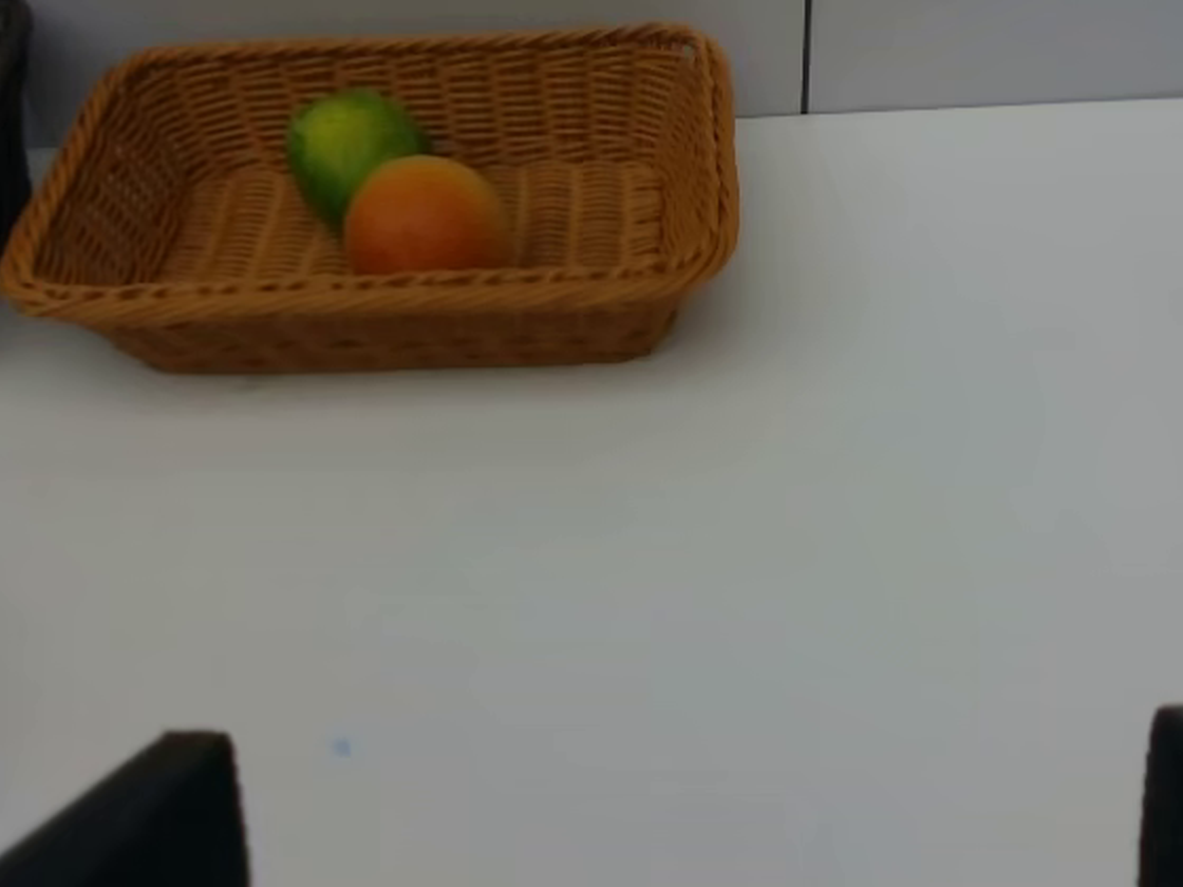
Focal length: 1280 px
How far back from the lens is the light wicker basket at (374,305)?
489 millimeters

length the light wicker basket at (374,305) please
294 millimeters

